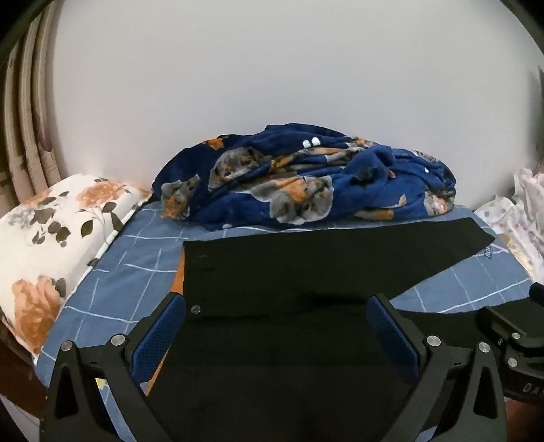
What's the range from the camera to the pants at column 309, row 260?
Around 0.362m.
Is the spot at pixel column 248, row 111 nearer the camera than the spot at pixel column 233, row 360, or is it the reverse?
Looks like the spot at pixel column 233, row 360.
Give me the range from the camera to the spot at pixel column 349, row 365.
0.205m or so.
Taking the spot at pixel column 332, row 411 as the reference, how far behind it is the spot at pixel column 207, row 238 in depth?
0.284m more distance.
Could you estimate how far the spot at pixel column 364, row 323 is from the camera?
Close to 0.256m.
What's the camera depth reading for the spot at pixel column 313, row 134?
The depth is 0.483m.
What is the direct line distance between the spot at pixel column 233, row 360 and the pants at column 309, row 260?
Looks like 0.210m.
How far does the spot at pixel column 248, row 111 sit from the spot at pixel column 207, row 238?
Best guess: 0.367m.
